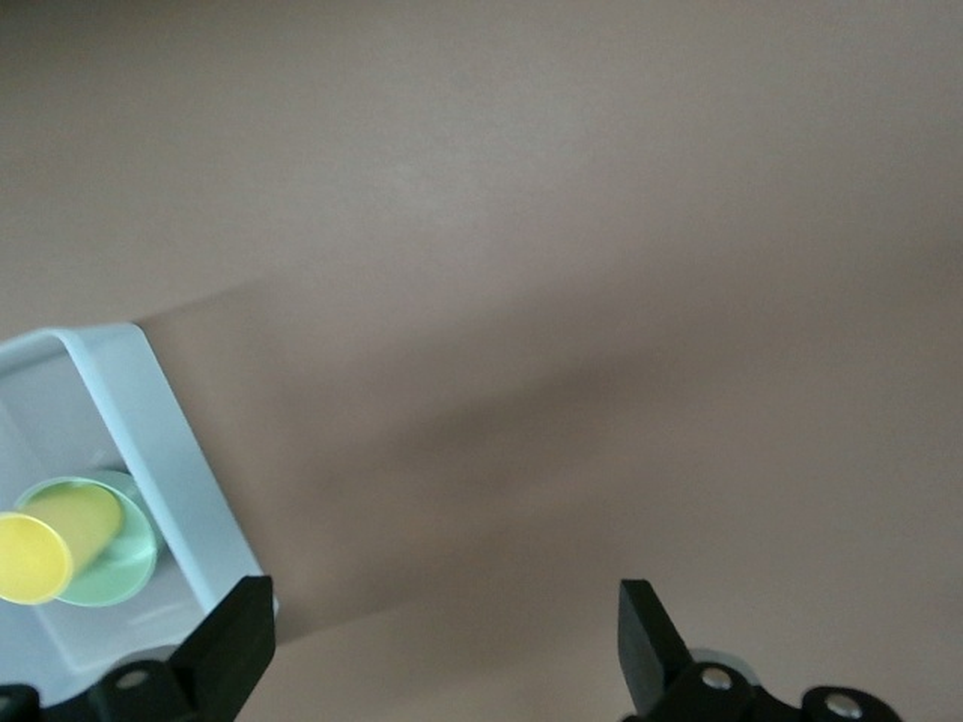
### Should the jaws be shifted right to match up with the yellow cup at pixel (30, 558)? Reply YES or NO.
NO

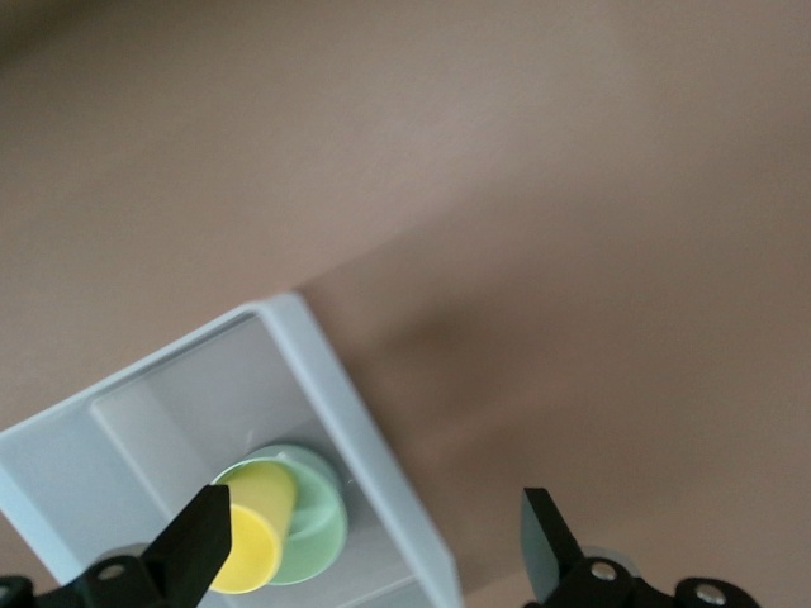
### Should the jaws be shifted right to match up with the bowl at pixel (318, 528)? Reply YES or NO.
NO

